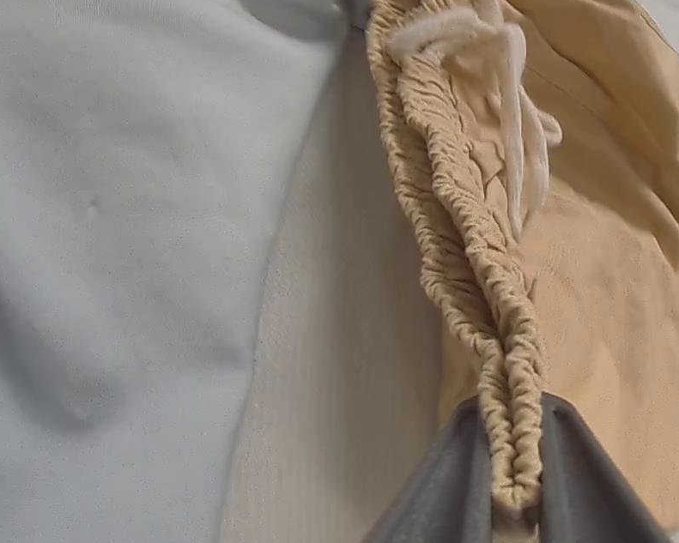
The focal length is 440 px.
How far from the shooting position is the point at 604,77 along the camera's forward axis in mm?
166

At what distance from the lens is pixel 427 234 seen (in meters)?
0.109

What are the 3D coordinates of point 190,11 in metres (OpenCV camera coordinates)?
(-0.047, -0.069, 0.116)

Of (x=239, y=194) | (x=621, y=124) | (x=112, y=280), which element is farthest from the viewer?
(x=621, y=124)

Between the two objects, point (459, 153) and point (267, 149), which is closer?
point (459, 153)

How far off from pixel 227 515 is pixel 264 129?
10.9 cm

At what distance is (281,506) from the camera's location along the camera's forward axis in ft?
0.427

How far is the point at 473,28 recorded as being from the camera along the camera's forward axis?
11.5cm

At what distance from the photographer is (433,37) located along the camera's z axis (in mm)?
114

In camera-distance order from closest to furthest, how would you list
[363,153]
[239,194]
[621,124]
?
[239,194] → [363,153] → [621,124]

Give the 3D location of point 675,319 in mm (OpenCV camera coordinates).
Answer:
(195, 39, 218)

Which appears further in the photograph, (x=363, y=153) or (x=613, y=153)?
(x=613, y=153)

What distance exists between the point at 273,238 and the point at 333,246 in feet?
0.079

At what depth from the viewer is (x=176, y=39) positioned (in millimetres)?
114

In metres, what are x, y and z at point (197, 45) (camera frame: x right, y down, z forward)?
(-0.043, -0.060, 0.118)

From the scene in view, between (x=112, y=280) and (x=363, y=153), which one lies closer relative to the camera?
(x=112, y=280)

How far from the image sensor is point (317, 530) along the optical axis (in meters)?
0.132

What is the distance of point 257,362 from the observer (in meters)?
0.137

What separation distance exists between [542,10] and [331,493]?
19.6 centimetres

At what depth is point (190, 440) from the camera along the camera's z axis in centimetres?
11.7

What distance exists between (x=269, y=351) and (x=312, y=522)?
52 millimetres

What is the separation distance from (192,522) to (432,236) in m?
0.094

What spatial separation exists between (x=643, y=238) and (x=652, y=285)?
0.092ft
